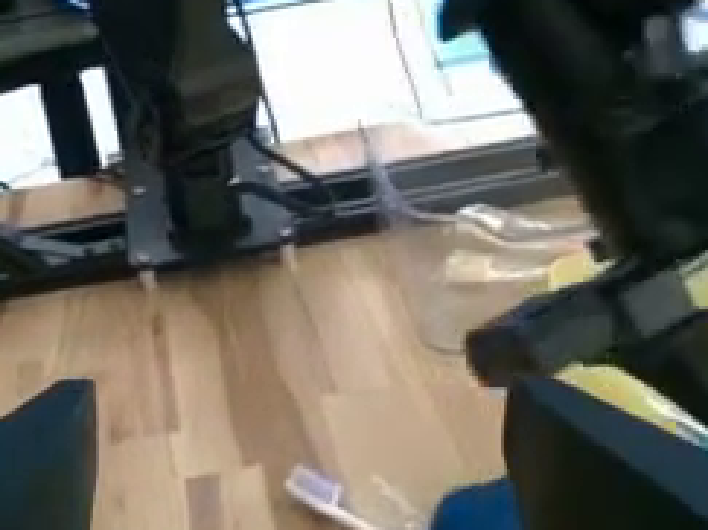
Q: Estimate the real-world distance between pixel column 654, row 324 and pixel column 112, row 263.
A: 475 mm
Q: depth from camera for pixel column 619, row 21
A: 325 mm
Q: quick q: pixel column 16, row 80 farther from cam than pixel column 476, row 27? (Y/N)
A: Y
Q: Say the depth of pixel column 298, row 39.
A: 3454 mm
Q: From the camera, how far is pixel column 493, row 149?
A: 811 mm
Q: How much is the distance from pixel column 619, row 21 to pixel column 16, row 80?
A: 836 mm
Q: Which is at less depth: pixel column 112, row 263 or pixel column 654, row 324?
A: pixel column 654, row 324
